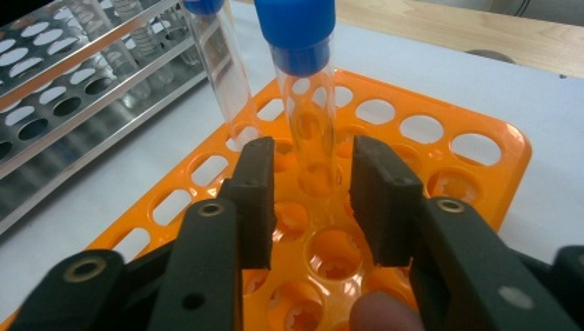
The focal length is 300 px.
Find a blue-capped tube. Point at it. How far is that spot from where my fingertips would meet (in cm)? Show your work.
Where the fingertips would meet: at (315, 182), depth ≈ 11.2 cm
Blue-capped tube: at (211, 26), depth ≈ 9.3 cm
Forward = object depth - fingertip depth = 9.3 - 11.2 = -1.9 cm
Right of the fingertips ≈ -3.4 cm
Down from the fingertips ≈ -5.0 cm
Total distance = sqrt(forward^2 + right^2 + down^2) = sqrt((-1.9)^2 + (-3.4)^2 + (-5.0)^2) = 6.3 cm
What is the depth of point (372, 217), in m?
0.081
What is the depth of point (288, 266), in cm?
10.2
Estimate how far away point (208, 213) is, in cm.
7.2
